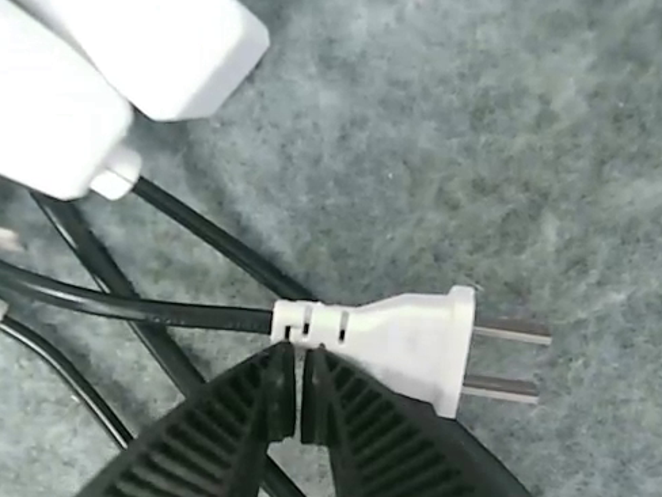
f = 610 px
The white two-prong plug at x=410, y=338 has a depth from the camera of five inches.
The camera sees the point at x=457, y=433 at a depth of five inches.
From where the picture was taken, the point at x=354, y=205 is about five inches away.
The depth at the point at x=126, y=257 is five inches.
